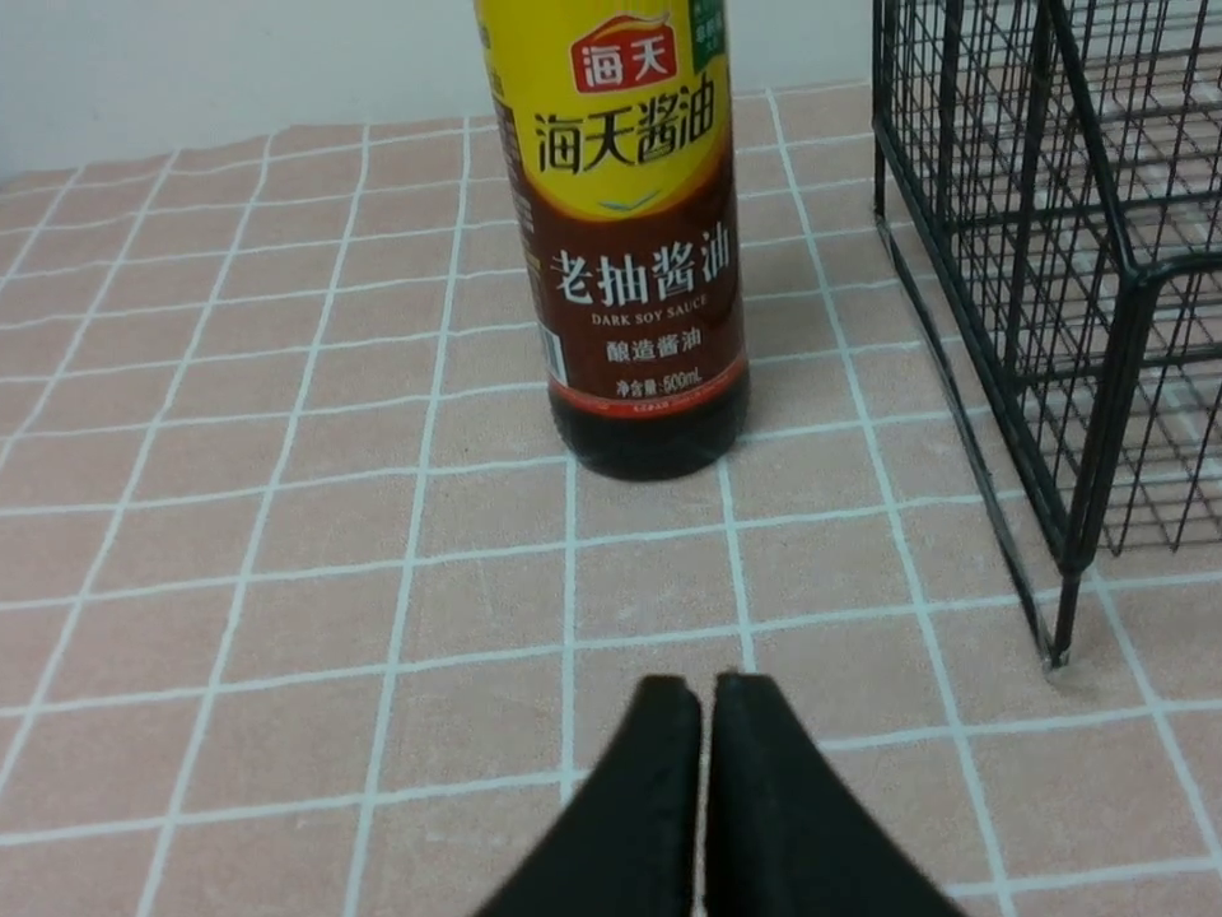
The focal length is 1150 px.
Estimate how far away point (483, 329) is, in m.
0.47
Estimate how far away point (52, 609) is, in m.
0.36
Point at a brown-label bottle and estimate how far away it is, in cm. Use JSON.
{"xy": [606, 71], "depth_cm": 28.1}
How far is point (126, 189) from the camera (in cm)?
58.9
